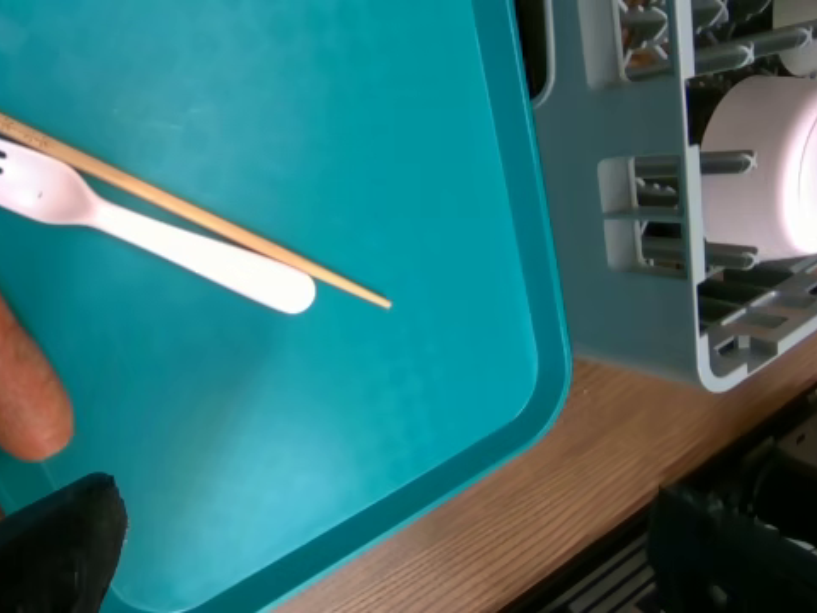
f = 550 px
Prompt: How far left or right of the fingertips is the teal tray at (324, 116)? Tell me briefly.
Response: 3.1 centimeters to the left, roughly.

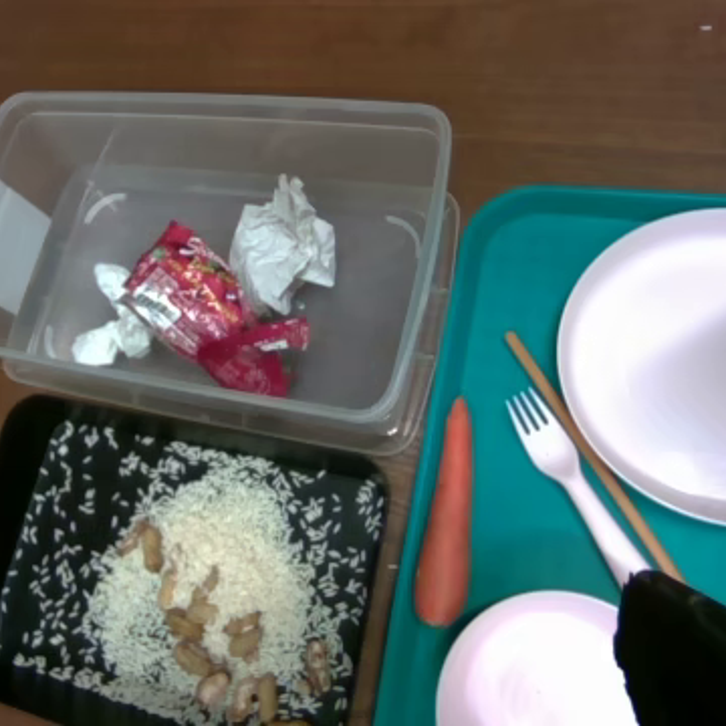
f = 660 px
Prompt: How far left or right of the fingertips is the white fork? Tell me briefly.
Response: 13.9 centimeters to the right, roughly.

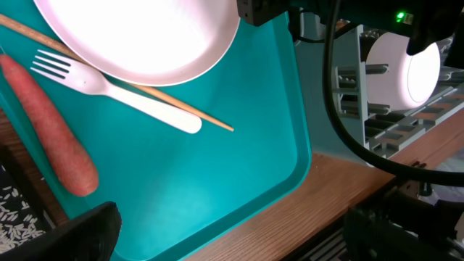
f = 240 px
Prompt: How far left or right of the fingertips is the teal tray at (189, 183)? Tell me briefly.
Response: 5.2 centimeters to the left, roughly.

